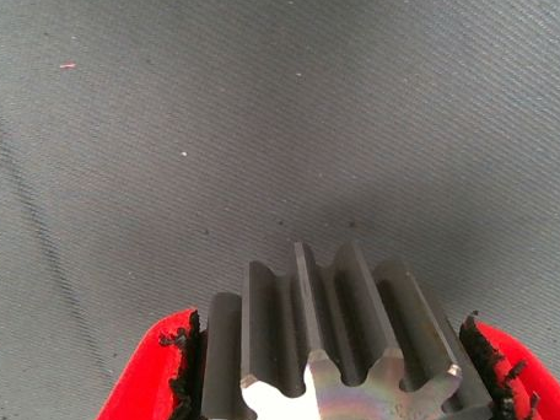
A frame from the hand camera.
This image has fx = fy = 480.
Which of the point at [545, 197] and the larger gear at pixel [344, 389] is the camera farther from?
the point at [545, 197]
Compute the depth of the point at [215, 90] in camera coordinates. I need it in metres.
about 0.100 m
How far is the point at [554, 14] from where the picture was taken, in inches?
about 3.9 in
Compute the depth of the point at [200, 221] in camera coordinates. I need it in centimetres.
about 11.4 cm
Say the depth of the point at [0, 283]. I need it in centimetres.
about 11.8 cm
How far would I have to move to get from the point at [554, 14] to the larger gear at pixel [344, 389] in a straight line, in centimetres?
about 8.7 cm
